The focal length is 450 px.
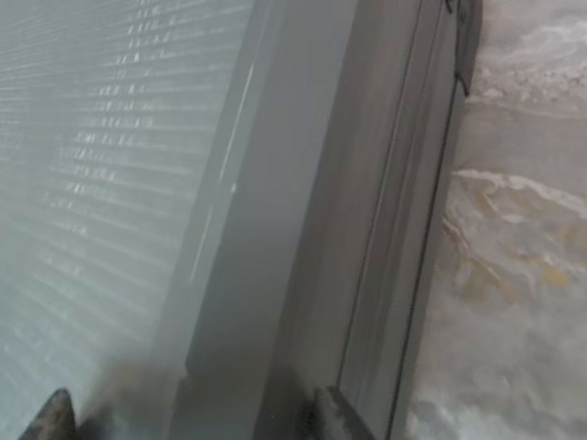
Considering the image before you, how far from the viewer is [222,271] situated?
0.305 feet

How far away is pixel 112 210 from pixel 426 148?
96 millimetres

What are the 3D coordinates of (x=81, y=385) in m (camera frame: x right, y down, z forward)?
(-0.051, 0.037, 0.105)

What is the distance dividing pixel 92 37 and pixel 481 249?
151 millimetres

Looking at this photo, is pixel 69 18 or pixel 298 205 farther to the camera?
pixel 69 18

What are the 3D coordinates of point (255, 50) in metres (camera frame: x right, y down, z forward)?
(-0.009, -0.037, 0.102)

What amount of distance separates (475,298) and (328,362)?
77mm

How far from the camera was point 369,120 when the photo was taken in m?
0.11

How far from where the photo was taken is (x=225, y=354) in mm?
90

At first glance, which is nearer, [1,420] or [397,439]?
[1,420]

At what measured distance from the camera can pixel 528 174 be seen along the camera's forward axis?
0.17 meters

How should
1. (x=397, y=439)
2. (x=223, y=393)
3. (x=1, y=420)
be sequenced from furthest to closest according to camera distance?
(x=397, y=439) > (x=1, y=420) > (x=223, y=393)

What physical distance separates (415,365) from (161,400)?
98 millimetres

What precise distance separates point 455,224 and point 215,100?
0.343 ft

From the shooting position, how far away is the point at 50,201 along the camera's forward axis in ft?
0.45

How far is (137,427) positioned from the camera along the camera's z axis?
0.09 metres

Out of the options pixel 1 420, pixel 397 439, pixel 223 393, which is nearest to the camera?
pixel 223 393

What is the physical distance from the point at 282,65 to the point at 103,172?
61 millimetres

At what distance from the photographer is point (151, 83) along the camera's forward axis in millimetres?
121

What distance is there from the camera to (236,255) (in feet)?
0.31

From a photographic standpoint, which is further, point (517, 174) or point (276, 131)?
point (517, 174)

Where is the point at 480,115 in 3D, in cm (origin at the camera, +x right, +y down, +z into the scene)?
(6.6, -3.7, 17.9)

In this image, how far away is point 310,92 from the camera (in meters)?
0.10
